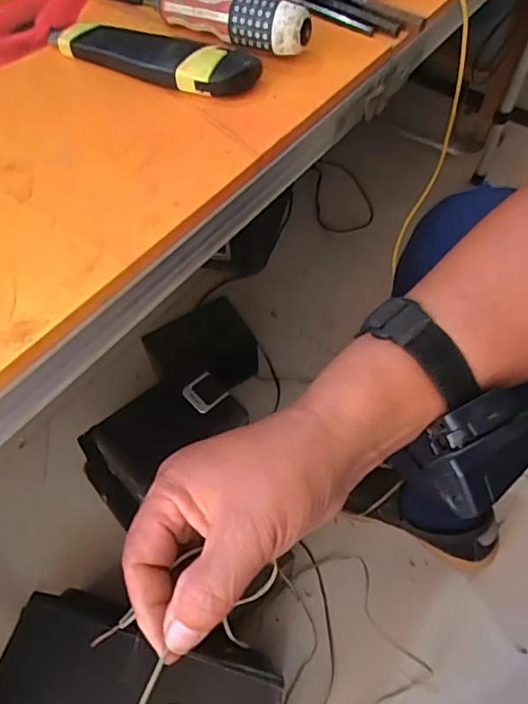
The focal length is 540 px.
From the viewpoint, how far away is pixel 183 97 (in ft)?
1.16

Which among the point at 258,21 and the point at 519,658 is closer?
the point at 258,21

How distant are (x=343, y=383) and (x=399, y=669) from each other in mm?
531

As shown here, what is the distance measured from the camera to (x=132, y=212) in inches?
11.84

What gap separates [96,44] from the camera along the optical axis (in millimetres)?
368

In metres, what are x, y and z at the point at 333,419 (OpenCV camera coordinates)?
(0.033, 0.032, 0.258)

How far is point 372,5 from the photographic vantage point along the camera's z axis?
0.40m

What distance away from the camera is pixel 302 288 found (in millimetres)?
1081

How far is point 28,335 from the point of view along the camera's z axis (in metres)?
0.25

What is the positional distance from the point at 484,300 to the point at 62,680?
0.53 metres

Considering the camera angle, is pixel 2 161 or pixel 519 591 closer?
pixel 2 161

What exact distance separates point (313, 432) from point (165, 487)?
7.4 centimetres

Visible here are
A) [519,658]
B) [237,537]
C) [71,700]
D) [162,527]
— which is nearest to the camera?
[237,537]

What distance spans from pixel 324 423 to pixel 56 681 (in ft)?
1.51

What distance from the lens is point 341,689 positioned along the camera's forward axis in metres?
0.61

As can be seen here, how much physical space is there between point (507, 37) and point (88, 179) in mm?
740

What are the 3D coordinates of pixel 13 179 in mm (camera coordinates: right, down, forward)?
(-144, -99, 314)

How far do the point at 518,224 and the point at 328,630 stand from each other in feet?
1.69

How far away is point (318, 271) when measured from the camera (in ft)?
3.50

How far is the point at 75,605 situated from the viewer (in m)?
0.59

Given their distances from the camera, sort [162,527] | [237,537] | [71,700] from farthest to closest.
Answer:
[71,700], [162,527], [237,537]

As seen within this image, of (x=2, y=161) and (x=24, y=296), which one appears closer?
(x=24, y=296)

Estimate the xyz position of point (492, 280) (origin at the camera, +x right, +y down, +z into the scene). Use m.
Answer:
(0.116, -0.036, 0.276)
